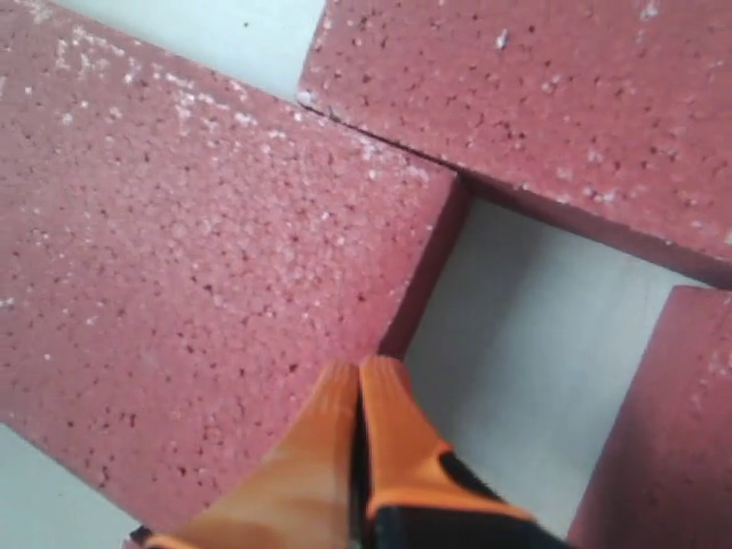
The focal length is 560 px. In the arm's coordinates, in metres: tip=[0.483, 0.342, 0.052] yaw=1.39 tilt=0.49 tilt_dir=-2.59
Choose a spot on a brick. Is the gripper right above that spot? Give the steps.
Brick: at (209, 240)
Spot straight below the gripper: (425, 352)
Gap right in the picture ≈ -0.050 m
Gap up in the picture ≈ 0.034 m
Picture right, in the arm's axes = (cos(yaw), sin(yaw)) = (cos(1.39), sin(1.39)) = (0.180, 0.984)
Picture up, in the arm's axes = (-sin(yaw), cos(yaw)) = (-0.984, 0.180)
Move = gap right × picture right + gap up × picture up = -0.050 × (0.180, 0.984) + 0.034 × (-0.984, 0.180) = (-0.042, -0.043) m
New position = tip + move = (0.483, 0.342) + (-0.042, -0.043) = (0.441, 0.299) m
Length of the move = √((-0.042)² + (-0.043)²) = 0.060 m
Lined up (within 0.02 m)? 0.060 ≥ 0.02, so no
